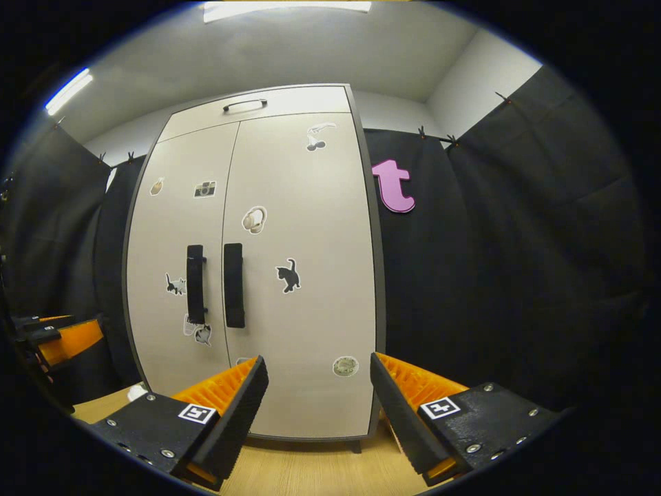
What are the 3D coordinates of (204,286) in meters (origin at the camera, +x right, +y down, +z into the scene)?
(-0.211, 0.074, 0.320)

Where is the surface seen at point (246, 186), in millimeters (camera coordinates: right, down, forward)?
(-148, -126, 357)

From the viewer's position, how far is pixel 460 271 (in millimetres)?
780

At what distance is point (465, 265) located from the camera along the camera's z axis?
0.783 m

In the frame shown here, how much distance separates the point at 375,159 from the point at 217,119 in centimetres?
69.6

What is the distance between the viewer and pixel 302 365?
0.304 m

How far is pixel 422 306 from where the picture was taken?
0.759m

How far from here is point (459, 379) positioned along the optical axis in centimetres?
66.5

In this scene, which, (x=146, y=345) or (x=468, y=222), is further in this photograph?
(x=468, y=222)

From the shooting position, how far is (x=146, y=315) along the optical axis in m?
0.299

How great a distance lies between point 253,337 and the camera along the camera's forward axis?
0.308 meters

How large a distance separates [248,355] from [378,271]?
0.862 ft

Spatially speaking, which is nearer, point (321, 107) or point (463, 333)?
point (321, 107)

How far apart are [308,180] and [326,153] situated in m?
0.072

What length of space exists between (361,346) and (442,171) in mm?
951

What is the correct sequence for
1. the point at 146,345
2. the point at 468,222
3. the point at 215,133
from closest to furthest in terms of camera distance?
the point at 146,345, the point at 215,133, the point at 468,222

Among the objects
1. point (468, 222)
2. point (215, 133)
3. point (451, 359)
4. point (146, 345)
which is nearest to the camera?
point (146, 345)

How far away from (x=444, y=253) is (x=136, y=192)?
1.023m

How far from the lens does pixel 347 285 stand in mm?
330

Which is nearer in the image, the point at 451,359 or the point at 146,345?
the point at 146,345

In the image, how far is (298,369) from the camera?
0.302 metres

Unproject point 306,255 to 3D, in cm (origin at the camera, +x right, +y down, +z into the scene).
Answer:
(-3.6, 1.3, 33.6)

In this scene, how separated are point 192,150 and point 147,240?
0.245 m
